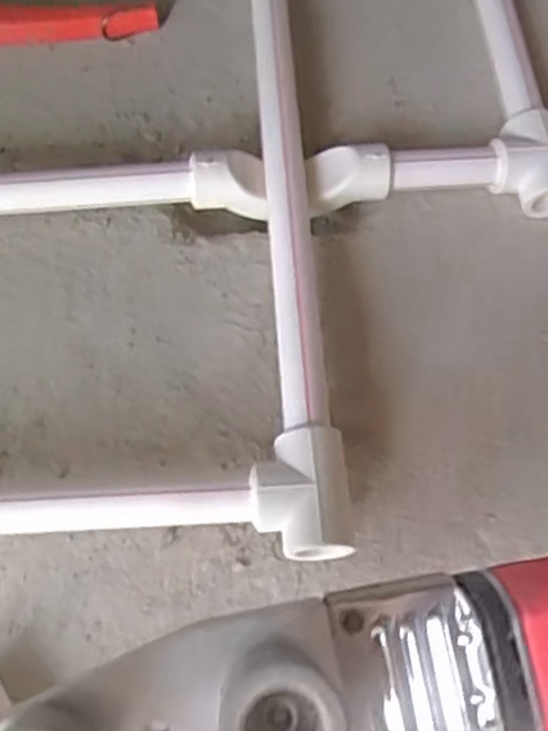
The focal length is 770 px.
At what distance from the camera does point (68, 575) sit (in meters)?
0.416

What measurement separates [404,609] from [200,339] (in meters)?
0.235

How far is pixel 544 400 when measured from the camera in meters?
0.474

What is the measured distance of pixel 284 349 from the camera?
435 mm

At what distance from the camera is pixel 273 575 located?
1.379 feet

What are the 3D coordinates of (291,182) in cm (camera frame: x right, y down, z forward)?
(1.1, -11.2, 46.5)

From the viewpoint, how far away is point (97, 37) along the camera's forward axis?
0.550 m

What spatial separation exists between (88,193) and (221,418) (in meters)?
0.164

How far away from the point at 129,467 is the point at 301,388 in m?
0.110

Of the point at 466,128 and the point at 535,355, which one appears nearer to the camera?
the point at 535,355

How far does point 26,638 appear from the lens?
40.4 centimetres

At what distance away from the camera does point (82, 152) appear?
519 mm

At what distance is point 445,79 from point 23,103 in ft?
0.996

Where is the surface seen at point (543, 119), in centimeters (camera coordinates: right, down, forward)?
(17.3, -15.9, 49.8)

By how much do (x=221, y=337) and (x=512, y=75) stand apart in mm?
290

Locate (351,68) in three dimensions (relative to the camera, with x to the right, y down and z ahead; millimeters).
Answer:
(56, -214, 547)

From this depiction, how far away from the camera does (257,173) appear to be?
48.6cm

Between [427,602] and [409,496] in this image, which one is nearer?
[427,602]

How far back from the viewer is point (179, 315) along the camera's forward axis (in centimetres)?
47.5

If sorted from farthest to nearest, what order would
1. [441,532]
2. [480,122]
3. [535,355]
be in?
[480,122] > [535,355] > [441,532]

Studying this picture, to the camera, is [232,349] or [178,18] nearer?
[232,349]

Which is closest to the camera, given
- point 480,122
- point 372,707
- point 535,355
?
point 372,707
